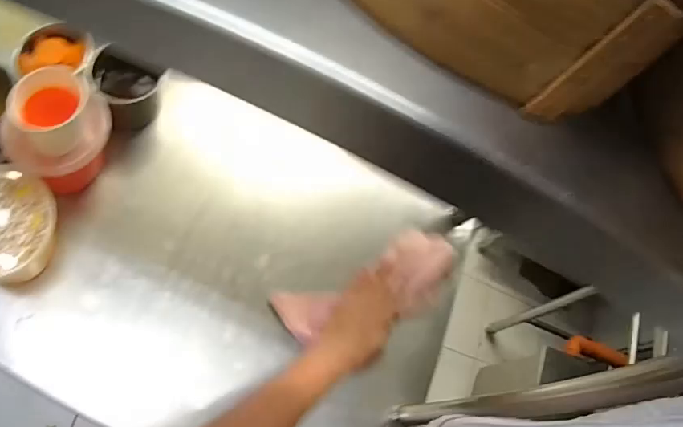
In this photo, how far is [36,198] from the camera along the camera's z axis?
51.0cm

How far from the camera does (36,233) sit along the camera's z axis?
1.624 ft

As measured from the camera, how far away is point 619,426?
11.17 inches

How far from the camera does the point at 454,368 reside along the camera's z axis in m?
1.629

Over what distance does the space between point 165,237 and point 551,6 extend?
0.608m

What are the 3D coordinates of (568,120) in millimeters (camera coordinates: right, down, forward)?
(114, -44, 223)

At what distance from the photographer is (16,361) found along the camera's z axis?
50.3cm

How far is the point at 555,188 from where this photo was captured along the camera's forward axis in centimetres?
14.9

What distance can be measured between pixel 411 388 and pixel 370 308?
5.43 inches

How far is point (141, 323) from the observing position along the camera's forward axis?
0.581m

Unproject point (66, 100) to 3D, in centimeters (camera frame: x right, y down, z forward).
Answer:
(-31.8, -13.2, 49.8)

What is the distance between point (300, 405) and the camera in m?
0.504

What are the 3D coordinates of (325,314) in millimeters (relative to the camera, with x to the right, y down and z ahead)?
(-21, 137, 660)

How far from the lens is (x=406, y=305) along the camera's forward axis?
71.2 centimetres
